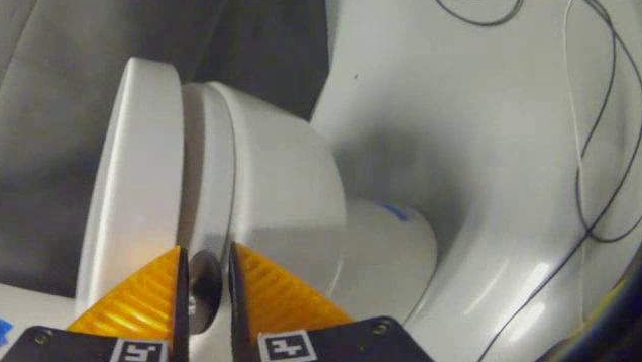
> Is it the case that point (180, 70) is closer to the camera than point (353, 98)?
Yes.
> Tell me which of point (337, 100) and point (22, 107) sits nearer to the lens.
Point (22, 107).
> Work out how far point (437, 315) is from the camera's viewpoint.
500 millimeters.
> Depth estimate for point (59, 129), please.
490 millimeters.
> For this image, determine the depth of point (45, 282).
609 millimeters.
